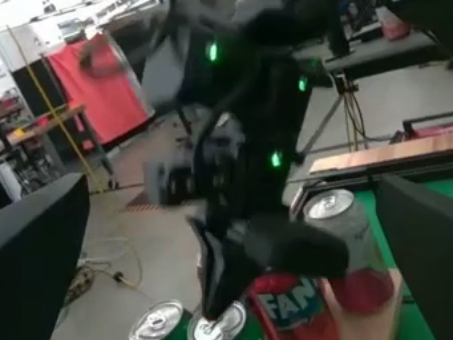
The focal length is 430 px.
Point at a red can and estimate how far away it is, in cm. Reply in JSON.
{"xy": [334, 213], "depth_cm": 43.9}
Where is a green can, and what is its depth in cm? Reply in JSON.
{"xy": [157, 334], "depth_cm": 37.5}
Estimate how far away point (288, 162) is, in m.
0.321
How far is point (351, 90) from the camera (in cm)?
126.2
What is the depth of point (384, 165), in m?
0.802
